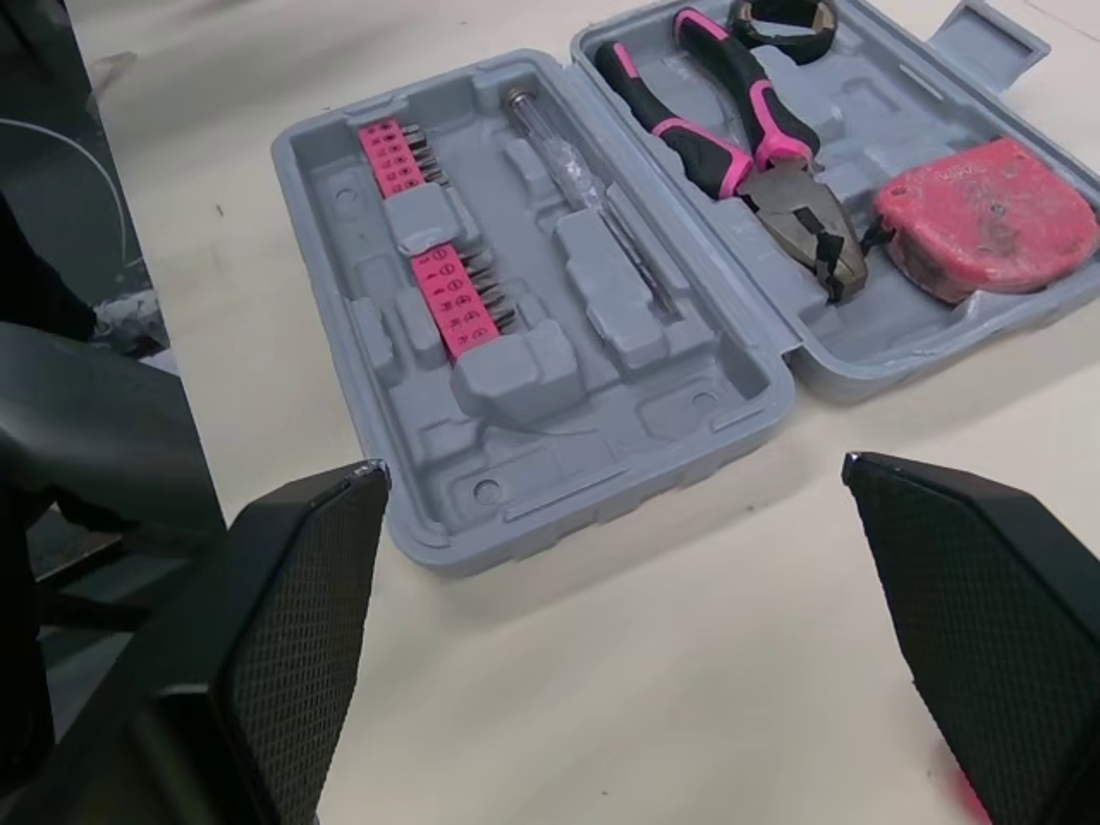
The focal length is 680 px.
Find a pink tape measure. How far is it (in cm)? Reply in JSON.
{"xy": [989, 213], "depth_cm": 20.7}
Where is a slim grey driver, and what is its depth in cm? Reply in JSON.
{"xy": [568, 164], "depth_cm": 24.6}
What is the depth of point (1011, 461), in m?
0.19
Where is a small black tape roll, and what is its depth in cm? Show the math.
Position in the image: (791, 47)
Endpoints: (733, 32), (836, 32)
Span in the image = 836 - 733 = 103 px
Real span ≈ 4.1 cm
Distance from the camera = focal length * real span / span in the image = 680 * 4.1 / 103 = 27.1 cm
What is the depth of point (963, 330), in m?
0.19
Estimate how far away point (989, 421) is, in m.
0.19
